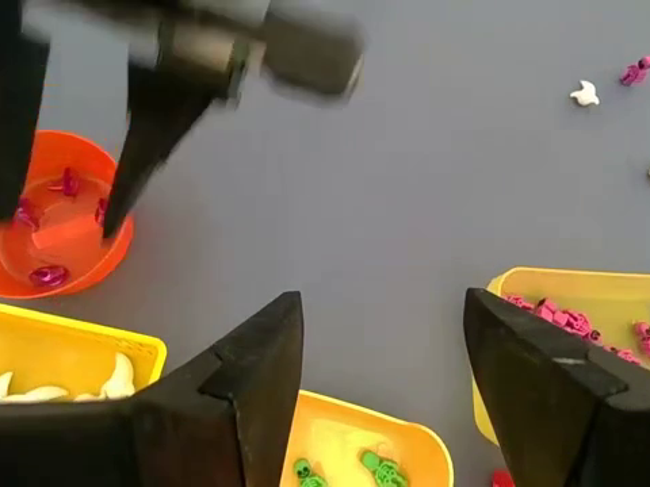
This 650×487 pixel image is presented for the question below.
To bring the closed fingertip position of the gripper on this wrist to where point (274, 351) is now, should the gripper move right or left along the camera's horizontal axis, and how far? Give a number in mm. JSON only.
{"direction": "left", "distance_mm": 23}

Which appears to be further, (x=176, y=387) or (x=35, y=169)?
(x=35, y=169)

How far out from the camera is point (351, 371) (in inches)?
12.86

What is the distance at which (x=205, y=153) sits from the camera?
366 mm

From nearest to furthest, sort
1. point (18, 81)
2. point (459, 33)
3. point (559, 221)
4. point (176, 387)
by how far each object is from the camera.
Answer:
1. point (176, 387)
2. point (18, 81)
3. point (559, 221)
4. point (459, 33)

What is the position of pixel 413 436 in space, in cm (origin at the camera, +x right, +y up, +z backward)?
(5.8, -12.6, -28.5)

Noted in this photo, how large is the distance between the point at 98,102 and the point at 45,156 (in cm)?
7.0

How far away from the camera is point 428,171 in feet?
1.252

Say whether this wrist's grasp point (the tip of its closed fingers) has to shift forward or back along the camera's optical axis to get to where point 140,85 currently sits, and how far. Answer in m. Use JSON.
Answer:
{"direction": "forward", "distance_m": 0.035}

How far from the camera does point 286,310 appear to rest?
0.091m

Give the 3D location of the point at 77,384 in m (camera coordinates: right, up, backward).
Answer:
(-0.169, -0.097, -0.305)

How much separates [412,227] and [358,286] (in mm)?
69

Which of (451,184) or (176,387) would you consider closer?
(176,387)

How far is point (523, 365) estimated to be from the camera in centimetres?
7.7

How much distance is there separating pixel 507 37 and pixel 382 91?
0.153m

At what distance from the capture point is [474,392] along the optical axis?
12.94 inches

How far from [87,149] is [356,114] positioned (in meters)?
0.217

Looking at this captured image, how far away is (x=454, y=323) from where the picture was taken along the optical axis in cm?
34.5

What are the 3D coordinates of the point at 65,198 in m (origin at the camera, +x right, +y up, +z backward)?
(-0.199, 0.035, -0.342)

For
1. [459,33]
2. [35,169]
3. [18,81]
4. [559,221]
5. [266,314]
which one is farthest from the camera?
[459,33]

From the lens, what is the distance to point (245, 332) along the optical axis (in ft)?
0.263

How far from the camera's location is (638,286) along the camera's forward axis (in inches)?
13.14

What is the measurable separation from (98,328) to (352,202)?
8.11 inches

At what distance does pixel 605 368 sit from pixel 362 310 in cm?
27.8

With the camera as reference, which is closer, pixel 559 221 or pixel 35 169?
pixel 35 169

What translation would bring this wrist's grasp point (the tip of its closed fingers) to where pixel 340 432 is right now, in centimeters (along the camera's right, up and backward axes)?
(-0.3, -11.6, -20.4)

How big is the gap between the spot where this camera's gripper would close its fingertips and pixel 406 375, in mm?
240
